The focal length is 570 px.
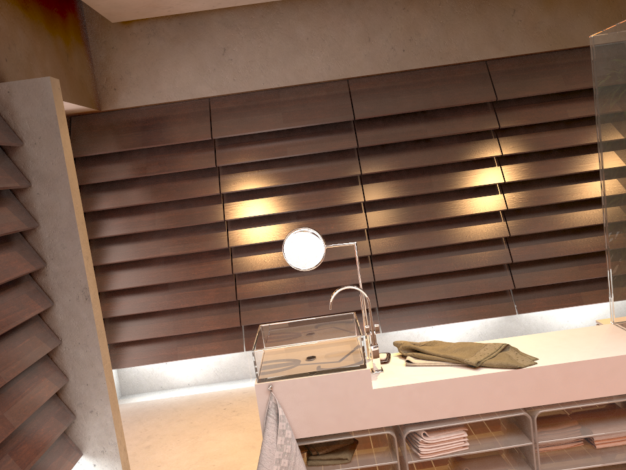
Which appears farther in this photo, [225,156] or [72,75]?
[225,156]

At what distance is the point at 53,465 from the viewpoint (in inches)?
103

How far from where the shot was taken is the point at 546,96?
400 cm

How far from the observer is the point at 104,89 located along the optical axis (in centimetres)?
395

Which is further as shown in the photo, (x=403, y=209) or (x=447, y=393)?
(x=403, y=209)

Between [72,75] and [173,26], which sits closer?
[72,75]

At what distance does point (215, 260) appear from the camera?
4079 mm

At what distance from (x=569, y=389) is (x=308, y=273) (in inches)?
87.7

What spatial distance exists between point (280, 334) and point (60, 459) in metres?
1.22

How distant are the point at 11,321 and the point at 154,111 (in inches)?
81.1

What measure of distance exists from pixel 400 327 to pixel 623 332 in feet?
6.24

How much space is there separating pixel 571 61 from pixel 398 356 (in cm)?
275

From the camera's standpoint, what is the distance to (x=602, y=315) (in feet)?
14.1

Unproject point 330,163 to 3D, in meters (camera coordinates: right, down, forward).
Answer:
(0.12, -0.50, 4.00)

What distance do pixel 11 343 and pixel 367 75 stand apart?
8.98 feet

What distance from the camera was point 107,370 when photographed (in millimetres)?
2836

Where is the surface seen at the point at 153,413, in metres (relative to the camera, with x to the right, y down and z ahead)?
(-1.02, 1.15, 3.72)

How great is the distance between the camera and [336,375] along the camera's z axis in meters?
2.10

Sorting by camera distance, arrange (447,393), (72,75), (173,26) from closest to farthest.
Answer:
(447,393) < (72,75) < (173,26)

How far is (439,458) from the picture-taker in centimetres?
214

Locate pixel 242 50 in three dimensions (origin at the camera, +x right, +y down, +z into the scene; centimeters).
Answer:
(-48, -126, 393)

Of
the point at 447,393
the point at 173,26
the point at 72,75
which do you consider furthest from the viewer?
the point at 173,26

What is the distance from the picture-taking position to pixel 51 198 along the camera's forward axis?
268 centimetres
